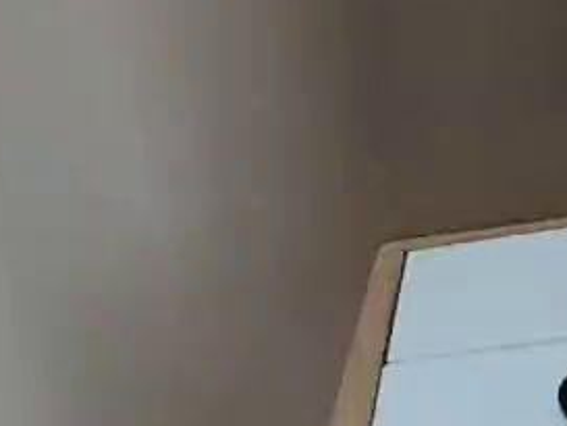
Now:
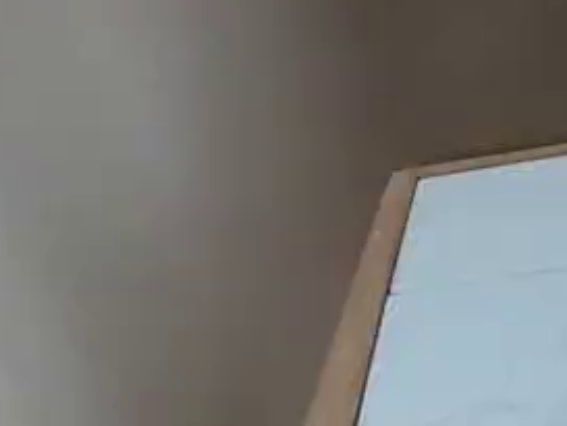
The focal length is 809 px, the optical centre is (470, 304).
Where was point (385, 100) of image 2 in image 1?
[376, 176]
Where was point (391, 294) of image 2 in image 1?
[387, 362]
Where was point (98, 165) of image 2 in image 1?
[101, 230]
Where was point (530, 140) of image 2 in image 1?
[511, 215]
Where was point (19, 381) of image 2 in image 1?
out of view
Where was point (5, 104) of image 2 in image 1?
[14, 172]
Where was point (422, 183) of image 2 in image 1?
[411, 256]
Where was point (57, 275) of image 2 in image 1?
[54, 333]
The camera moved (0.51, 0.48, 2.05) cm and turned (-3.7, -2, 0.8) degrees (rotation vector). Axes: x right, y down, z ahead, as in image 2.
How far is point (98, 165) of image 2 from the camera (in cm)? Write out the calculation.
Same point in image 1: (101, 230)
Lens distortion: small
Corrected for the turn = (101, 230) rotated by (3.7, 2, -0.8) degrees = (131, 183)
Parallax in x = 131 - 98 = 33 px
Pixels from centre = 131 - 470 = -339 px
Depth = (focal length × move right - pixels from centre × move ahead) / parallax = (809 × 0.51 - (-339) × 2.05) / 33 = (412.59 - (-694.95)) / 33 = 1107.54 / 33 = 33.6 cm
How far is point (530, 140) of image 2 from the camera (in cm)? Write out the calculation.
Same point in image 1: (511, 215)
Lens distortion: small
Corrected for the turn = (511, 215) rotated by (3.7, 2, -0.8) degrees = (538, 161)
Parallax in y = 161 - 140 = 21 px
Pixels from centre = 161 - 304 = -143 px
Depth = (focal length × move down - pixels from centre × move ahead) / parallax = (809 × 0.48 - (-143) × 2.05) / 21 = (388.32 - (-293.15)) / 21 = 681.47 / 21 = 32.5 cm
